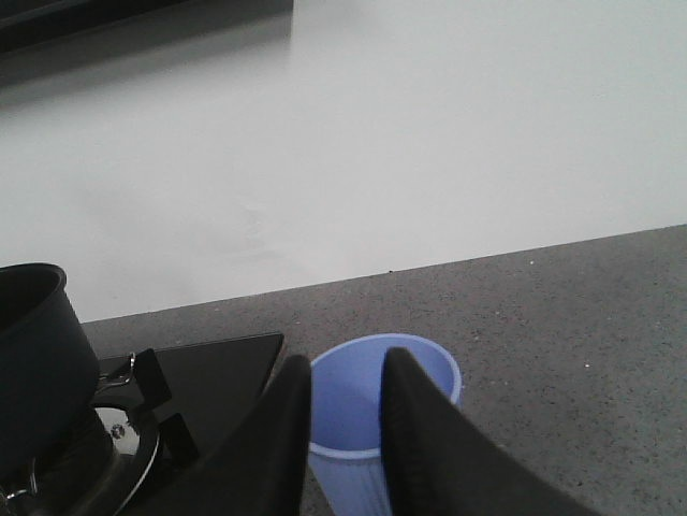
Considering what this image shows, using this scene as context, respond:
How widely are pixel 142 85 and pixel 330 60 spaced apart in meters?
0.188

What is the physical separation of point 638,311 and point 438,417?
0.401 meters

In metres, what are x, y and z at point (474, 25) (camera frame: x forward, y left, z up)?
(0.478, -0.115, 0.200)

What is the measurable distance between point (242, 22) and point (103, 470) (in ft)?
1.279

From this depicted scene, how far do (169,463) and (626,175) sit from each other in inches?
18.95

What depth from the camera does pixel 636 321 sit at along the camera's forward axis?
15.97 inches

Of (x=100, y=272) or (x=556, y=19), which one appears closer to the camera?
(x=556, y=19)

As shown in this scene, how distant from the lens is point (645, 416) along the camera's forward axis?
322 millimetres

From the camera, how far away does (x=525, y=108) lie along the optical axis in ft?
1.649

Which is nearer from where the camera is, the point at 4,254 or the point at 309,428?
the point at 309,428

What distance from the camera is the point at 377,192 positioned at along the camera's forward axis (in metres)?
0.551

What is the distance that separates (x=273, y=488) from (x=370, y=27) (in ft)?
1.584

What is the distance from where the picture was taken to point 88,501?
0.350 m

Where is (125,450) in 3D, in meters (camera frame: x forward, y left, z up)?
(0.391, 0.164, -0.150)

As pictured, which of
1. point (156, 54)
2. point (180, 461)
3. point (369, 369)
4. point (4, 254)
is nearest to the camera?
point (369, 369)

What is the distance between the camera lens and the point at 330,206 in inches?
22.12

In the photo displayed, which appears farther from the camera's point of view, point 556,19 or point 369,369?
point 556,19

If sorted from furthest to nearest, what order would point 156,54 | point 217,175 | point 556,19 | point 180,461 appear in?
point 217,175 > point 156,54 > point 556,19 > point 180,461

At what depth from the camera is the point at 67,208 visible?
0.588 meters

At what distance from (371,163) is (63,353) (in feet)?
1.077

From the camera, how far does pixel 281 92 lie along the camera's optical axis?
1.693 feet

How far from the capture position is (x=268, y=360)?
466 millimetres

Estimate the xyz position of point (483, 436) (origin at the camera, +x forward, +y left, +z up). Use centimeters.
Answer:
(7.3, -1.9, -2.6)
